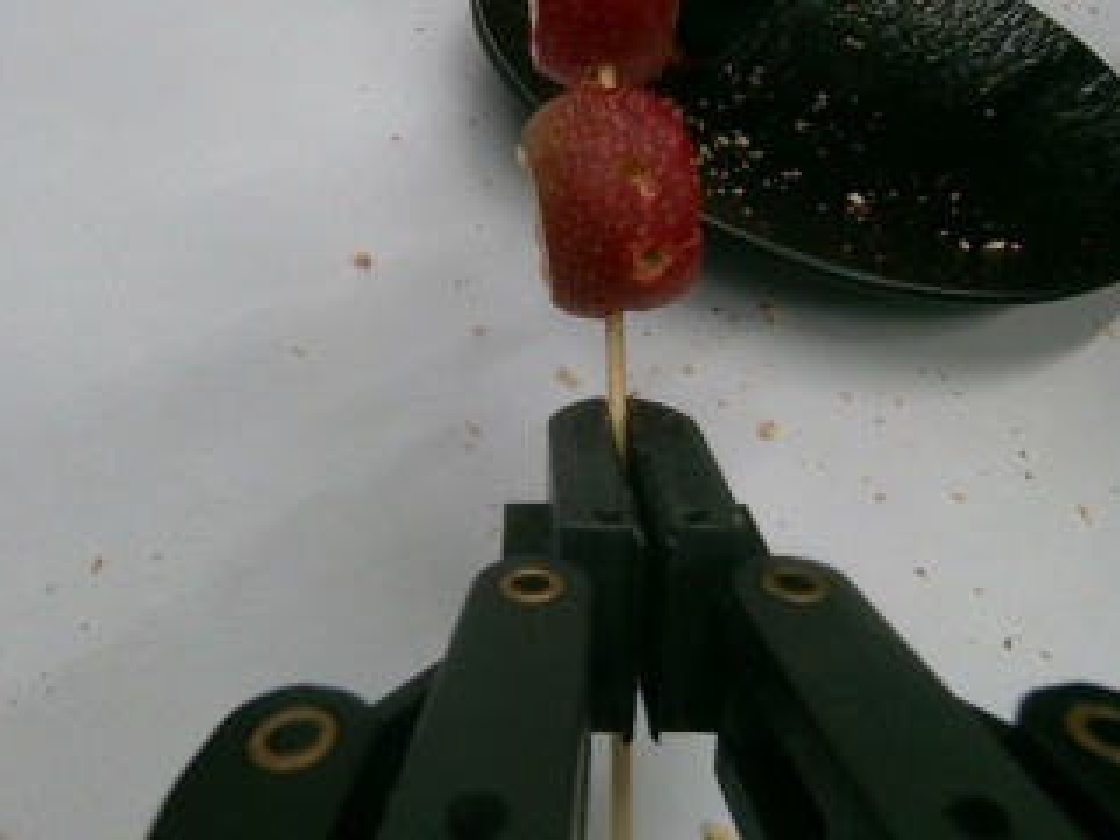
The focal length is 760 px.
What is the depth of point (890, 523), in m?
0.155
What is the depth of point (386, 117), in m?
0.206
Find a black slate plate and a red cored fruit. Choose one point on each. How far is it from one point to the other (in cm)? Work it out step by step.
Black slate plate: pixel (936, 155), depth ≈ 22.4 cm
Red cored fruit: pixel (603, 141), depth ≈ 8.0 cm
Difference in the image plane ≈ 12.2 cm
Depth difference = 22.4 - 8.0 = 14.4 cm
Distance = √(difference in the image plane² + depth difference²) = √(12.2² + 14.4²) = 18.9 cm
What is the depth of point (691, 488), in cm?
8.3
